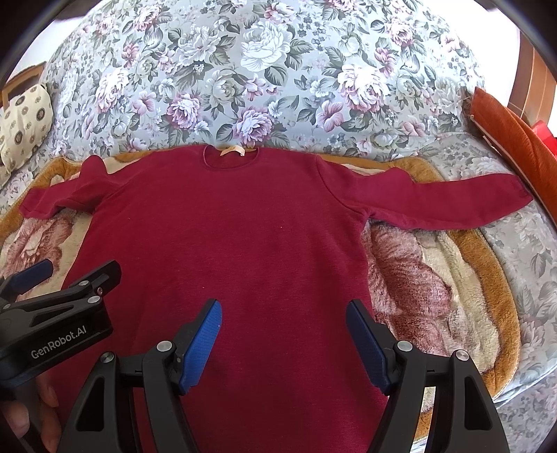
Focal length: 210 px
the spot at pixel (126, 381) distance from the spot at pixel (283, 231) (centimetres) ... 19.9
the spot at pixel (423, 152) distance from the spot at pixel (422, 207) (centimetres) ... 20.8
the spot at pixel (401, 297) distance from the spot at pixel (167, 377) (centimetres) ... 21.1
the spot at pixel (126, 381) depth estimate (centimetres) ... 5.6
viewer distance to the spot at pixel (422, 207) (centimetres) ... 28.3
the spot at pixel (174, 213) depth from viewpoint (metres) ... 0.237
